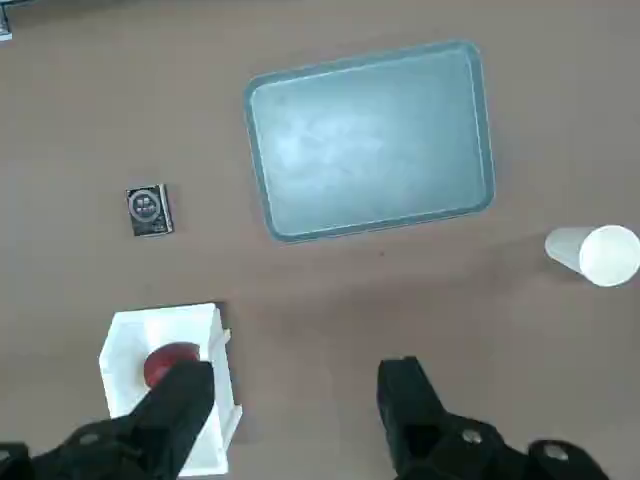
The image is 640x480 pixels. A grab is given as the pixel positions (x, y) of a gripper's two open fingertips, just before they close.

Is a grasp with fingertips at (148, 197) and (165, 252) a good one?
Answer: No

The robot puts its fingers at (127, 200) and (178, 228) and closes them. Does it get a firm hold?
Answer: Yes

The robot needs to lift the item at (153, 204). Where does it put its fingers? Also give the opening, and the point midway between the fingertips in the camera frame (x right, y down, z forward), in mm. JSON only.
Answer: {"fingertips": [[142, 183], [162, 238]], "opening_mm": 89, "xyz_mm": [-266, -51, 601]}

